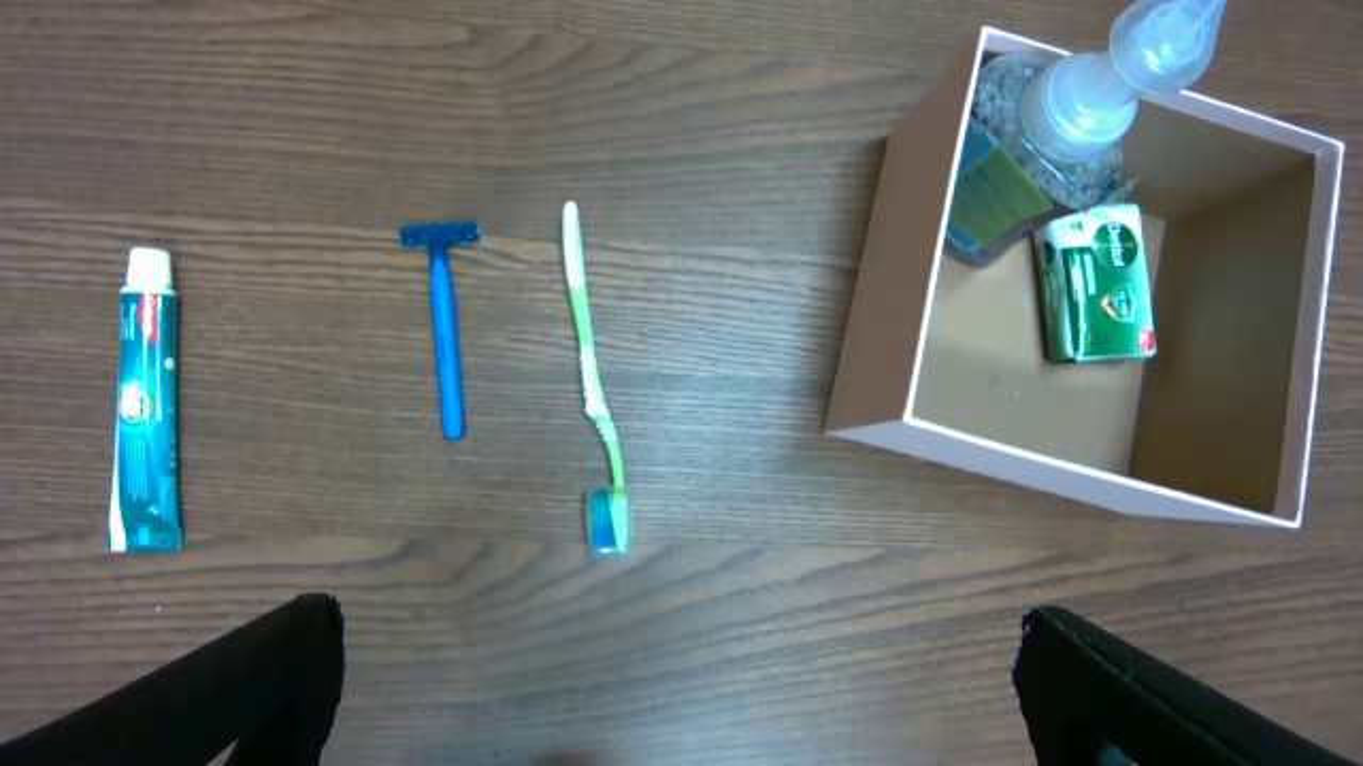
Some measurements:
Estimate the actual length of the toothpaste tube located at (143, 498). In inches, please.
It's about 5.8in long.

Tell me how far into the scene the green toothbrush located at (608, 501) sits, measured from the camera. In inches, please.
Somewhere near 13.9in.

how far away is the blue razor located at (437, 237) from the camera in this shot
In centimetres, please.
36.4cm or so.

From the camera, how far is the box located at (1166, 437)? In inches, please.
Looks like 15.0in.

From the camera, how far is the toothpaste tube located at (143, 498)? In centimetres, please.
That's 32.8cm.

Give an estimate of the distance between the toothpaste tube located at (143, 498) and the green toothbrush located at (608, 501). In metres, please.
Looks like 0.221m.

